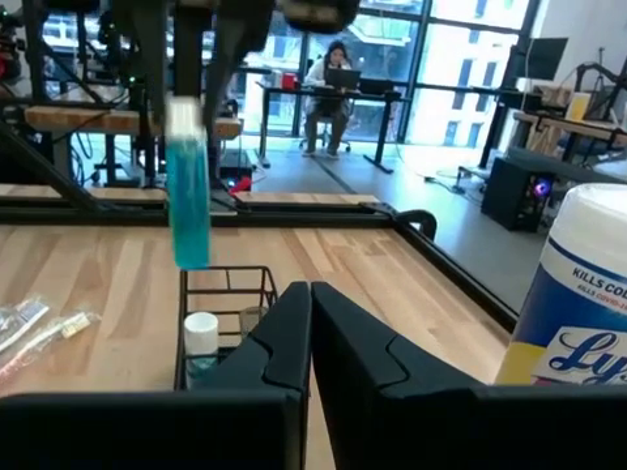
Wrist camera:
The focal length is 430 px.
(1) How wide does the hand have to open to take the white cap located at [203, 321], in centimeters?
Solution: 2.1 centimeters.
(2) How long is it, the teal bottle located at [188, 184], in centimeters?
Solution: 9.2 centimeters.
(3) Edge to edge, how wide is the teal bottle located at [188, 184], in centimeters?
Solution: 2.2 centimeters.
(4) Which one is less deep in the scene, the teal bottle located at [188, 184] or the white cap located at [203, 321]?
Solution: The teal bottle.
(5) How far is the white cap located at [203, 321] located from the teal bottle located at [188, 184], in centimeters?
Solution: 10.0 centimeters.
